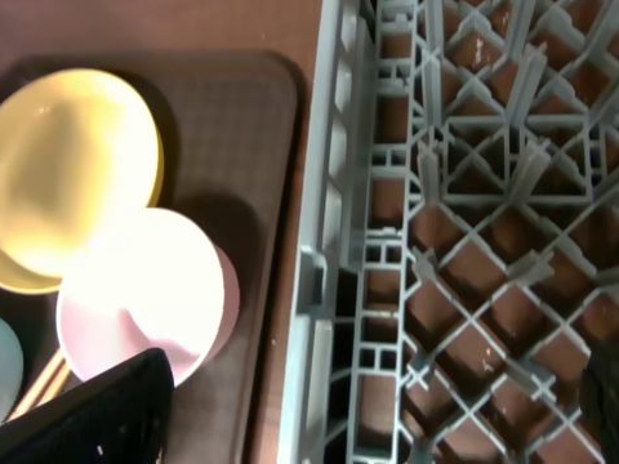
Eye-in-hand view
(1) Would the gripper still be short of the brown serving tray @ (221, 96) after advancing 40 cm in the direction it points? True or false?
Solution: False
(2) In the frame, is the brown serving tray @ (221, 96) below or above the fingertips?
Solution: Above
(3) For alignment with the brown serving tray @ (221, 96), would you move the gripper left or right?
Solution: Left
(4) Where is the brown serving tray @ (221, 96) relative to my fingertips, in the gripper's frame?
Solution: Left 12.3 cm, then up 3.0 cm, then forward 28.2 cm
